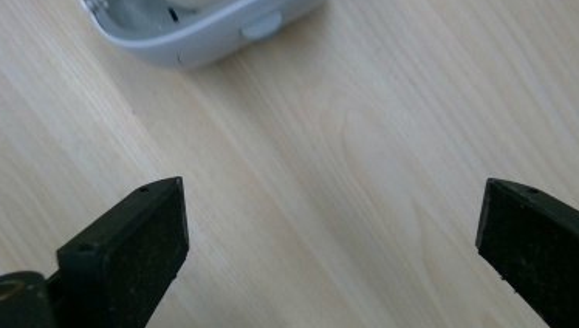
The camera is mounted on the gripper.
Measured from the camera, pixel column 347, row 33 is 205 mm away.
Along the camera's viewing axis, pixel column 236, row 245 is 202 mm out.
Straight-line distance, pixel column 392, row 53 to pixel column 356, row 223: 107 mm.
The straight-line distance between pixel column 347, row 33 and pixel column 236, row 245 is 145 mm.
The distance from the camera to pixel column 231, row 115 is 203 mm.
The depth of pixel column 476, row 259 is 206 mm.
